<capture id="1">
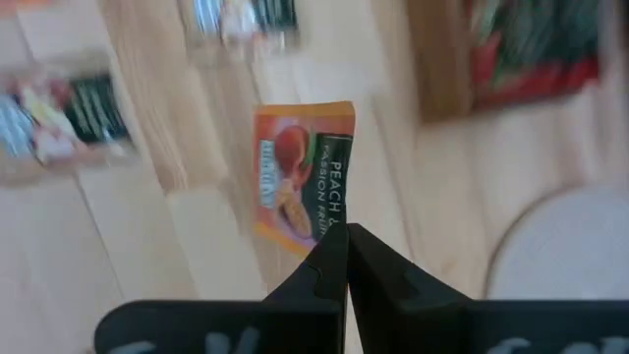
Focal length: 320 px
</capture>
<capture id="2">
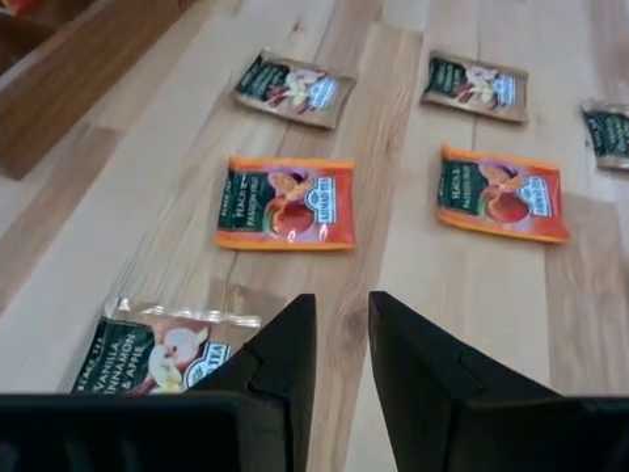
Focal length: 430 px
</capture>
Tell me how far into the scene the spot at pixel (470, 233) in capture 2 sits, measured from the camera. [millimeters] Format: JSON {"result_mm": 243}
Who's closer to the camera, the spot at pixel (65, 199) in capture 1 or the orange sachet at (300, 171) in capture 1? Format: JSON {"result": "orange sachet at (300, 171) in capture 1"}
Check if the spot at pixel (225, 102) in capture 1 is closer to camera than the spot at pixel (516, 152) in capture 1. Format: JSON {"result": true}
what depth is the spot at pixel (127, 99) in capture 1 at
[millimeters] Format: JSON {"result_mm": 199}
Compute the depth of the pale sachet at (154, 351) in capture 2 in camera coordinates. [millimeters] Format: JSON {"result_mm": 191}
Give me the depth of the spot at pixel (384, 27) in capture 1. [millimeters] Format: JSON {"result_mm": 233}
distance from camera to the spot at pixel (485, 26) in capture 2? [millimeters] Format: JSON {"result_mm": 363}
